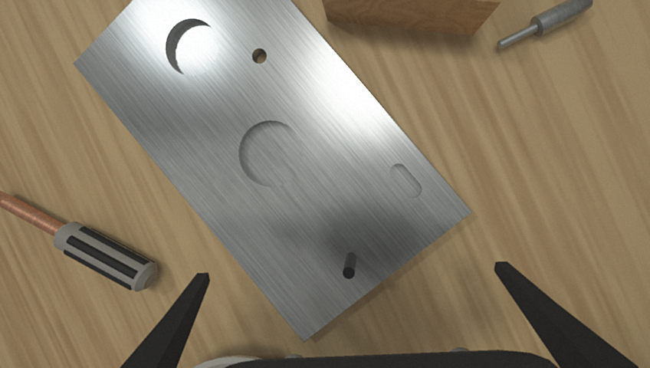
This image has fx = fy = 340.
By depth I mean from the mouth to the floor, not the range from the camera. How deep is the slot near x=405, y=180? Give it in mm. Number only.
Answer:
4
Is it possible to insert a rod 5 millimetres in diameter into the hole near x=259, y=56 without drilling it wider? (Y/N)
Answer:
Y.
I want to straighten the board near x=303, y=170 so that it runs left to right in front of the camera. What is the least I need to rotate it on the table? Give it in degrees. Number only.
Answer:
50
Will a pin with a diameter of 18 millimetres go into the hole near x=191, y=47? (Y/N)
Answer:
Y.
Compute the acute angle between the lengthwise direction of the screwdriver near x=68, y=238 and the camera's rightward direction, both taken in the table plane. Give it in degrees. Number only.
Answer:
26
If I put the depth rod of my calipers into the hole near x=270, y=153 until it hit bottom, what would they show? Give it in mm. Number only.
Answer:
5
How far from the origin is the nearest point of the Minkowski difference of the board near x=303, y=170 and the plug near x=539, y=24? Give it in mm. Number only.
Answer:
57
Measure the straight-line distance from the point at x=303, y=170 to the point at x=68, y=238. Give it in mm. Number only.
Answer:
128
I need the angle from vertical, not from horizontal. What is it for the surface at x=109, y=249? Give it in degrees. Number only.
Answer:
38
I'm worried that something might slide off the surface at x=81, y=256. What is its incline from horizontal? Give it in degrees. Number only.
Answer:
8
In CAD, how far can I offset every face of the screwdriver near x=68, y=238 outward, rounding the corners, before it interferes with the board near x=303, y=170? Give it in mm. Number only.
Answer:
37
